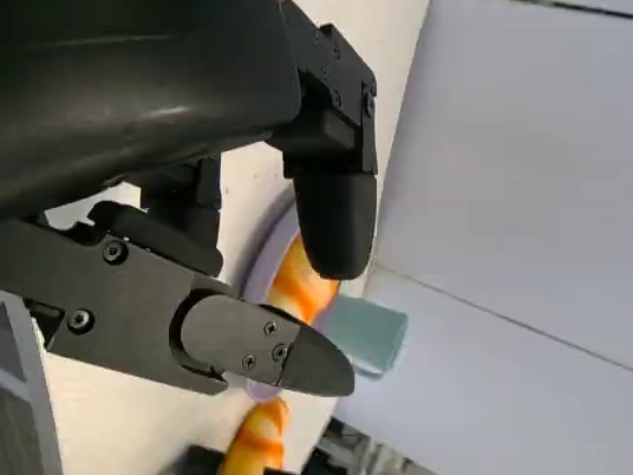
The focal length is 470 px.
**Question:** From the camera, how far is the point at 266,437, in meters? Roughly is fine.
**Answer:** 0.43 m.

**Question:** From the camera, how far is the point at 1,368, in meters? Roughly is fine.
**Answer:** 1.03 m.

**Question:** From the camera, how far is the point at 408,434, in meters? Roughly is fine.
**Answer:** 0.84 m.

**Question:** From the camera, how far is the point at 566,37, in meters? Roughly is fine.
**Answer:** 0.49 m.

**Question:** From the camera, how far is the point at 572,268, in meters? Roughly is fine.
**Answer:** 0.58 m.

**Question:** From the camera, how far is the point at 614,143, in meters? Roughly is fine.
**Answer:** 0.51 m.

